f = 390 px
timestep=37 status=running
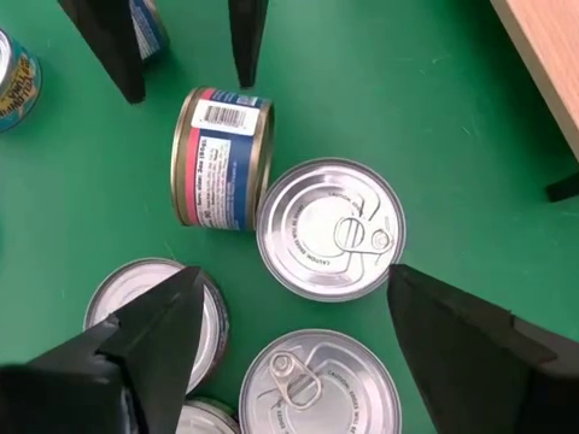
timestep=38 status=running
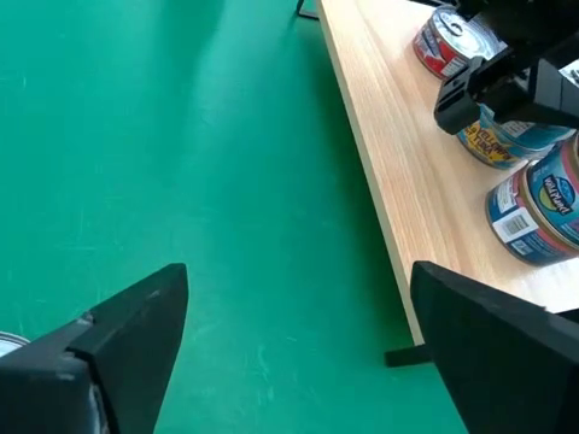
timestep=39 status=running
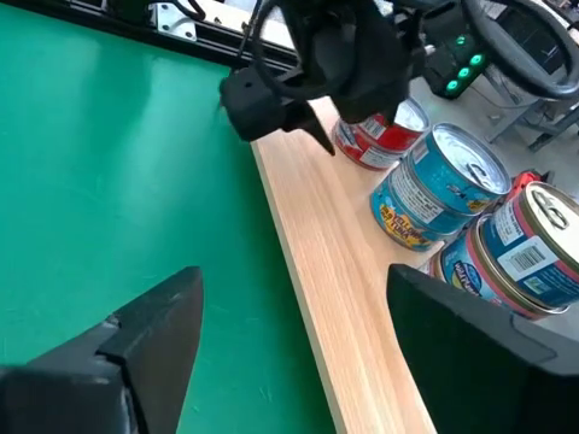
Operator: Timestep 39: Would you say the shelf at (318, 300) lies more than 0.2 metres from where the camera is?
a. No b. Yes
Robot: b
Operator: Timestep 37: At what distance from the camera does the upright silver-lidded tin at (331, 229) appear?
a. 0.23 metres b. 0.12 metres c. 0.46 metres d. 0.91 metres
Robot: a
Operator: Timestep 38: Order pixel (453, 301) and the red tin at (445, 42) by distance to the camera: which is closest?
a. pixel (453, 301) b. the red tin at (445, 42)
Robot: a
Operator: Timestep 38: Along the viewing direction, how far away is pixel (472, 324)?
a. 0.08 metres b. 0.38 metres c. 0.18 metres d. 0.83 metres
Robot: a
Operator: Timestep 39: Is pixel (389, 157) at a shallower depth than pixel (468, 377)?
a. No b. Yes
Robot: a
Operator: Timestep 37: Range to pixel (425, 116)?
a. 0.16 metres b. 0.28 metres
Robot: b
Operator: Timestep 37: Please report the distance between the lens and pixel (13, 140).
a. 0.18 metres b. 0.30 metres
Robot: b
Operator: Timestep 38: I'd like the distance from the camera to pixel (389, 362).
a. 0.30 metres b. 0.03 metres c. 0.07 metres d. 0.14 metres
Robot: a
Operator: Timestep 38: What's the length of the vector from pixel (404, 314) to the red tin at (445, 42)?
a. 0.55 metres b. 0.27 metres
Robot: b
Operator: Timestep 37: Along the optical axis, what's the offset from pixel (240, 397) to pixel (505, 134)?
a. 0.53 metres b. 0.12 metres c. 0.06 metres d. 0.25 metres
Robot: c
